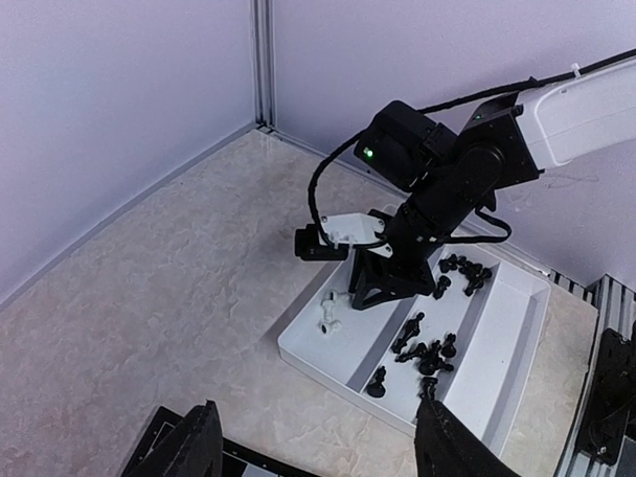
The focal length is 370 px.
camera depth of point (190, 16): 19.5 inches.
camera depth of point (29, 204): 16.5 inches.
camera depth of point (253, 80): 27.4 inches.
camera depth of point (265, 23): 23.9 inches.
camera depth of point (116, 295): 17.4 inches.
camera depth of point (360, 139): 13.3 inches.
